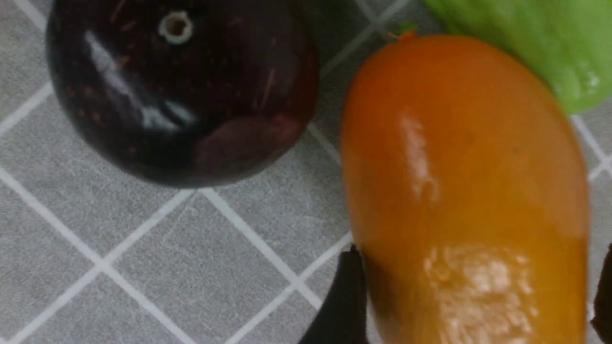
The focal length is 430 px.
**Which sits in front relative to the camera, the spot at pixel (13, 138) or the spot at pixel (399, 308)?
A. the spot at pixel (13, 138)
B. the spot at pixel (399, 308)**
B.

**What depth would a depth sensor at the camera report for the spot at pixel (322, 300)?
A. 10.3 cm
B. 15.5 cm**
B.

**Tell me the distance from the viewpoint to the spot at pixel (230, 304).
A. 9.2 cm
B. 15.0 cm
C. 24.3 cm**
B.

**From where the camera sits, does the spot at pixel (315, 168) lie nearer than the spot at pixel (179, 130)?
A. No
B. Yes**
A.

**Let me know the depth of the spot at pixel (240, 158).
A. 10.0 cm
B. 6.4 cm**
A.

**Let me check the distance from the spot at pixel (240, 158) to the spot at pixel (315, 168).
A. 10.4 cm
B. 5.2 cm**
B.

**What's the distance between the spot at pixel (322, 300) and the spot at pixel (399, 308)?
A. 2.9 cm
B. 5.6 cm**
B.

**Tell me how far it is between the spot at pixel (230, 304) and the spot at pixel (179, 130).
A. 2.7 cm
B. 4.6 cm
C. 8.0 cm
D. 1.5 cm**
C.

